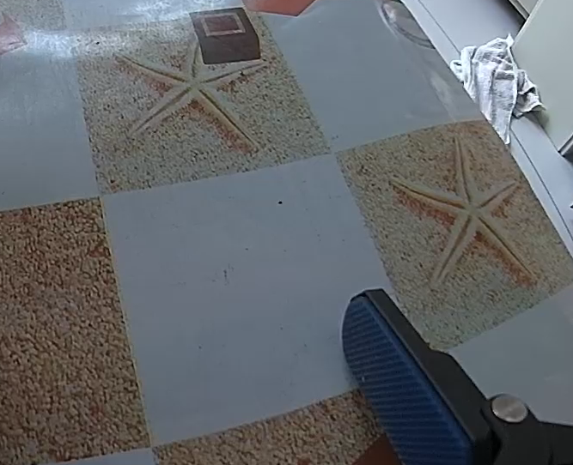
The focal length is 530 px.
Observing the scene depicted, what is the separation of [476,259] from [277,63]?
0.085 m

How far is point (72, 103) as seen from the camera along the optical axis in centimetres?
13.4

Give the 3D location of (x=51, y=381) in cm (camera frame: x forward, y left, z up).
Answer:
(10.2, 4.7, -3.3)

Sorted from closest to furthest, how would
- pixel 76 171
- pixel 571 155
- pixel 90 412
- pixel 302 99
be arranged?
1. pixel 90 412
2. pixel 76 171
3. pixel 302 99
4. pixel 571 155

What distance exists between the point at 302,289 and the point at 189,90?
0.218 feet

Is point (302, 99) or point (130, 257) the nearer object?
point (130, 257)

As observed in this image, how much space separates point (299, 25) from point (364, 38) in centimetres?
2.4

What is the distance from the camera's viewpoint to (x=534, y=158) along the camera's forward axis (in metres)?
1.024

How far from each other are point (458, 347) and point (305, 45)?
4.11 inches

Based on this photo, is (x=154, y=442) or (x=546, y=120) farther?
(x=546, y=120)

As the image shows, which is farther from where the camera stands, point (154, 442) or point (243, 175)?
point (243, 175)

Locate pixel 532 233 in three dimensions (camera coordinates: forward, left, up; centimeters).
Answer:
(15.1, -7.7, -0.3)

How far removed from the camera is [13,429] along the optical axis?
0.094m

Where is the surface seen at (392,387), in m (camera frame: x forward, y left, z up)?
(0.100, -0.022, -0.030)

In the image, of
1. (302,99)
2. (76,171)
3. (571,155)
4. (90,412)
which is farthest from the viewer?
(571,155)

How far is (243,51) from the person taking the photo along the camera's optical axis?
16.0cm

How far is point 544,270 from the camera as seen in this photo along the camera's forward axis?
5.73 inches

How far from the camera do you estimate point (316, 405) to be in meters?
0.114

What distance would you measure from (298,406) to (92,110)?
94 mm

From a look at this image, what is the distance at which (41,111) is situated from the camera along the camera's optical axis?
5.15 inches

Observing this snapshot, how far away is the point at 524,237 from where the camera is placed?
149 millimetres

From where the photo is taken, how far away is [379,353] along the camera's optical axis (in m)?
0.106

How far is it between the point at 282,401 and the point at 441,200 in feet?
0.237
